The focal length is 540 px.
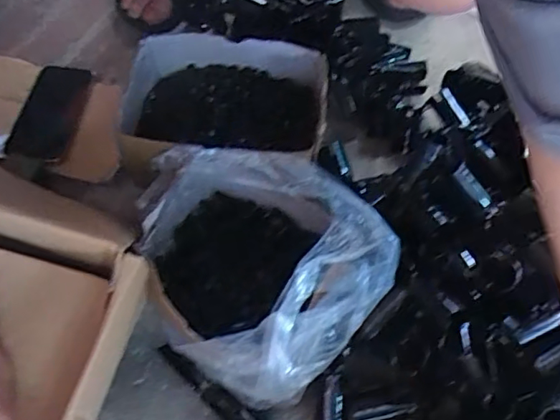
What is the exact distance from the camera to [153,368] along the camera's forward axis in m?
0.522

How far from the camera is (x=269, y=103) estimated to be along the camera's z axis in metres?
0.613

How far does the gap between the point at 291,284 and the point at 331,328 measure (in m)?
0.047

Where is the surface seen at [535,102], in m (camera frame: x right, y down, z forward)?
(0.100, -0.042, 0.212)

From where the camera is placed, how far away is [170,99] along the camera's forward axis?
61.5 cm

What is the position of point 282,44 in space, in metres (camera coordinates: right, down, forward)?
(0.003, -0.181, 0.588)

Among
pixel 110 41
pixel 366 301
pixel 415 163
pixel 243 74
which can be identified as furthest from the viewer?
pixel 110 41

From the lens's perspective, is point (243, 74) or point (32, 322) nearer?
point (32, 322)

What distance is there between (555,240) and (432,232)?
244mm

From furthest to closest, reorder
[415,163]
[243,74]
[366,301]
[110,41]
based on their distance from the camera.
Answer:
[110,41], [243,74], [415,163], [366,301]

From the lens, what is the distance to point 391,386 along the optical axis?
1.508ft

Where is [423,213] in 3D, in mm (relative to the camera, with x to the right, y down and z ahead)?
(133, 4, 500)

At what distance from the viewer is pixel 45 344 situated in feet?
1.490

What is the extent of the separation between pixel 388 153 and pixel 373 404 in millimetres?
293

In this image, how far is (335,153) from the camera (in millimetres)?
605

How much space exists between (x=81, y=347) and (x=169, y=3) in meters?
0.468

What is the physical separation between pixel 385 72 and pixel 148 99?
0.280 metres

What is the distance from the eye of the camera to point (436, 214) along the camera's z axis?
49.7cm

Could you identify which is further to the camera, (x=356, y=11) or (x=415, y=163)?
(x=356, y=11)

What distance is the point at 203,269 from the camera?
0.531 m

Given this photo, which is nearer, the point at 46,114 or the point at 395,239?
the point at 395,239

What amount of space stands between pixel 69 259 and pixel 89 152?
0.228 metres

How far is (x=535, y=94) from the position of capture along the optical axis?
209mm
